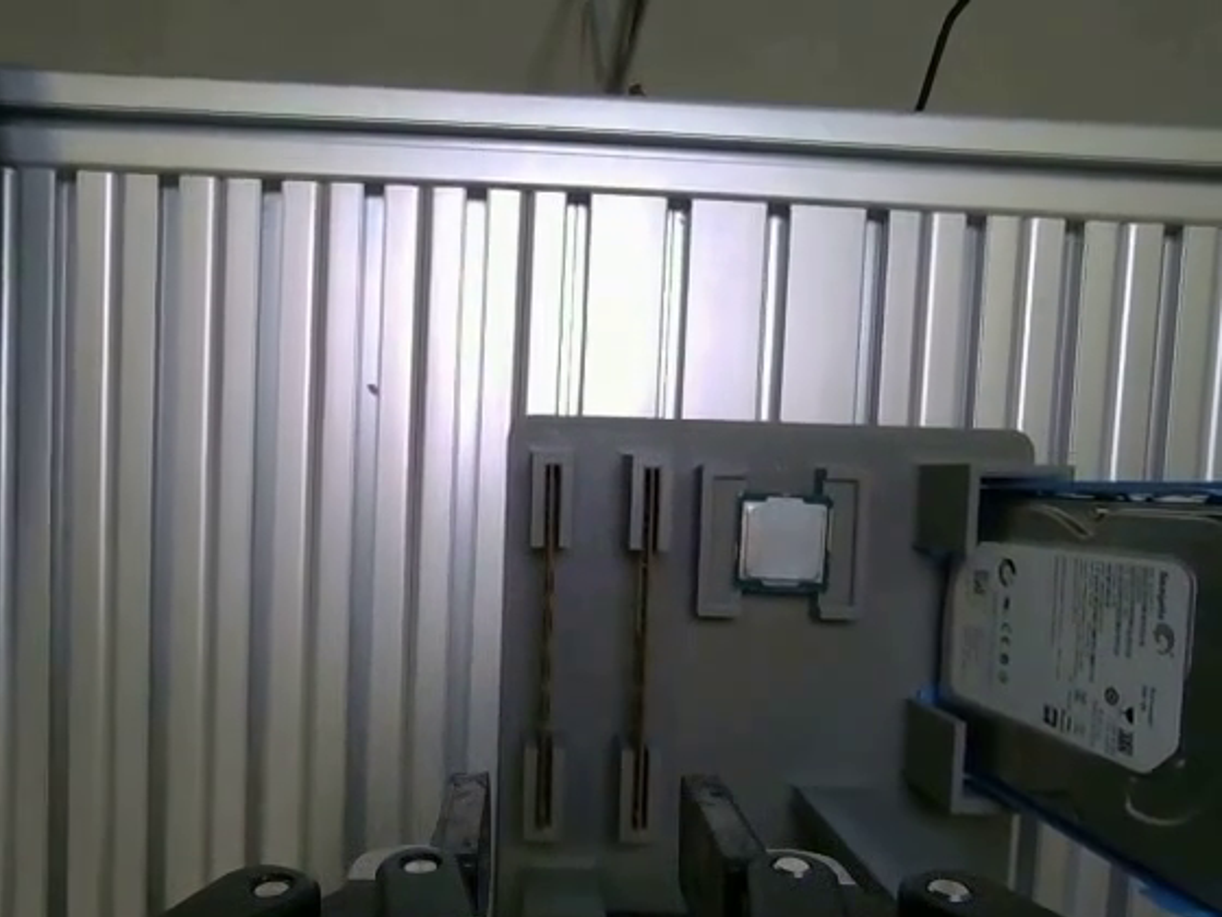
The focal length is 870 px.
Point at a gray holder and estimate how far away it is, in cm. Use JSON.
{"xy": [786, 721], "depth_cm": 33.6}
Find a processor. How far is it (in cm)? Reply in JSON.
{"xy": [784, 542], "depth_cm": 32.0}
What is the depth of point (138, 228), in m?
0.328
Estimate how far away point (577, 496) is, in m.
0.329
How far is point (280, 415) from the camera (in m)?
0.332
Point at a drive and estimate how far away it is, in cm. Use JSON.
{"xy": [1070, 656], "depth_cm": 25.6}
